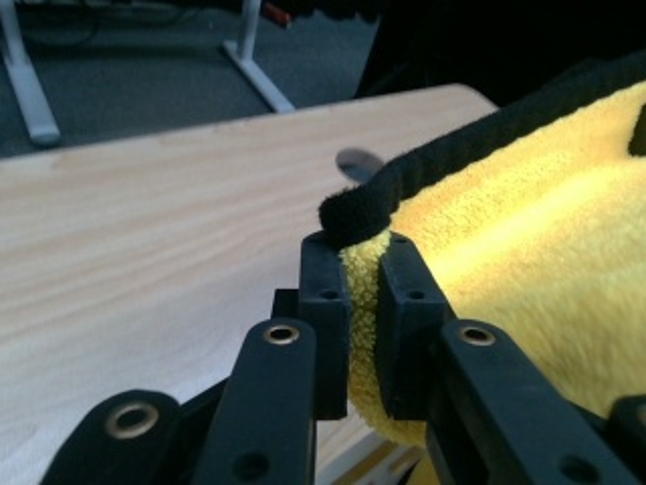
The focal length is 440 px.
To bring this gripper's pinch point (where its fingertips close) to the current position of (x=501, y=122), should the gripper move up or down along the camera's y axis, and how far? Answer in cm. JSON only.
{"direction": "up", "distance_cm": 3.6}

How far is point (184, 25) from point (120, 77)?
0.494 m

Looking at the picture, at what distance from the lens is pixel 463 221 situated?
0.125 m

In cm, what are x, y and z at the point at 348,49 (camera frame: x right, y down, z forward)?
(11.8, -91.3, 207.5)

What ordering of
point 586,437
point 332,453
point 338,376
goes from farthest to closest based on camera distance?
point 332,453
point 338,376
point 586,437

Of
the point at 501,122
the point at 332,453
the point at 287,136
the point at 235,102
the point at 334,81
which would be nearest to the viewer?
the point at 501,122

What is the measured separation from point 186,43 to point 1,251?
1660mm

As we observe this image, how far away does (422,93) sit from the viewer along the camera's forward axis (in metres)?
0.503

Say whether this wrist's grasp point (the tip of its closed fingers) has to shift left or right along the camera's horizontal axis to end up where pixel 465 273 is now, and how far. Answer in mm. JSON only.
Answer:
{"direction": "right", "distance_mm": 32}

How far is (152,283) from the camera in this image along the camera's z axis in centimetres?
24.7

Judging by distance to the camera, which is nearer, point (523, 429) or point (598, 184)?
point (523, 429)

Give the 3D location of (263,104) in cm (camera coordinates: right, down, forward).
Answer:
(-21.1, -48.8, 154.0)

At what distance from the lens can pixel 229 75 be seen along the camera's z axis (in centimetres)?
160.1

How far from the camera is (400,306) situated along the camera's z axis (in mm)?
75

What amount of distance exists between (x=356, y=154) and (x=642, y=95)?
24.7 centimetres

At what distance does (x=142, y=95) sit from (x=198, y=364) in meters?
1.368

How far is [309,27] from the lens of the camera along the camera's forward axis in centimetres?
211.8

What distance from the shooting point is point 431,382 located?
0.077m

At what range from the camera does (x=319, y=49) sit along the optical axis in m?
1.988

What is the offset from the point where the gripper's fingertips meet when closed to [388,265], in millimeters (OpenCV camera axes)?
(6, 3, -23)

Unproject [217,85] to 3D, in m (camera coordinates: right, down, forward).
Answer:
(-0.374, -0.551, 1.532)

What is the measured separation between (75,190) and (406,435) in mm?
263

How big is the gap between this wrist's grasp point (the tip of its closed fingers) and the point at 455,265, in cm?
3.1

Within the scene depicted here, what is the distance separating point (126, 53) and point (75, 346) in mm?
1582

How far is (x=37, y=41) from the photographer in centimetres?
140.4

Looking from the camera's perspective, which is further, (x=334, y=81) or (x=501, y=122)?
(x=334, y=81)

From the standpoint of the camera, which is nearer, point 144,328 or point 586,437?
point 586,437
